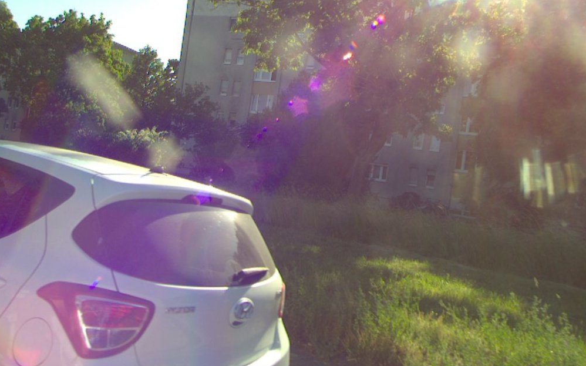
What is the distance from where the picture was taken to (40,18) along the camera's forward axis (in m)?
54.4

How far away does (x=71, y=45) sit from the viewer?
50.3 m

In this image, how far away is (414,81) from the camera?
58.3 ft

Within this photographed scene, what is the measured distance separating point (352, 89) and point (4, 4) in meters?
45.6

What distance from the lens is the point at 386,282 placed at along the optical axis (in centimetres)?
861

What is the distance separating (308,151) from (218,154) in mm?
6057

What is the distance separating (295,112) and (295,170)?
11.8ft

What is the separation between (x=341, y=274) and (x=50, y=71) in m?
53.9

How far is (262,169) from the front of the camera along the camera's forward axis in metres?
31.7

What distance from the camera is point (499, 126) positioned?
1134 inches

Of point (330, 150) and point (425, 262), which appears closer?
point (425, 262)

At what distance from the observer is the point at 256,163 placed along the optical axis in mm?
31899

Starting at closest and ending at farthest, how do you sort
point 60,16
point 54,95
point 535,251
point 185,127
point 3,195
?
point 3,195 → point 535,251 → point 185,127 → point 54,95 → point 60,16

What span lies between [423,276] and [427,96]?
29.2 feet

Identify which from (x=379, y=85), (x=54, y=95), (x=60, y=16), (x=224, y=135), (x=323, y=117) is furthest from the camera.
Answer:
(x=60, y=16)

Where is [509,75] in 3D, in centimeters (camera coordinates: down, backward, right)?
(-430, -2487, 887)

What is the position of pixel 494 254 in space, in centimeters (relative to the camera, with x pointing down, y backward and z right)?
(142, -1268, 416)

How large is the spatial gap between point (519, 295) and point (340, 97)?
9.77 metres

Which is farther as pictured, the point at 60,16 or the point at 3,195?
the point at 60,16

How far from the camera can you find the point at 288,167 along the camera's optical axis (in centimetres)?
3083

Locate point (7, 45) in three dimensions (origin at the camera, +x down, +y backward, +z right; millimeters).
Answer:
(-11896, -49461, -25668)

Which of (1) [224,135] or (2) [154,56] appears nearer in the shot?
(1) [224,135]

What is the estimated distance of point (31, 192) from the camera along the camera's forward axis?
227 centimetres
